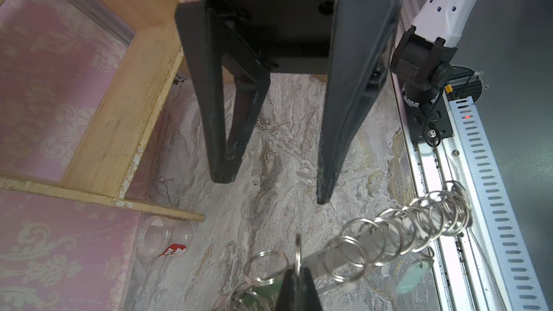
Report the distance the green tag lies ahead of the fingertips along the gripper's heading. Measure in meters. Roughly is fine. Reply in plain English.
The gripper's remaining advance to be level with the green tag is 0.19 m.

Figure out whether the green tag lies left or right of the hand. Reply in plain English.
Compared with the jaws, the green tag is off to the right.

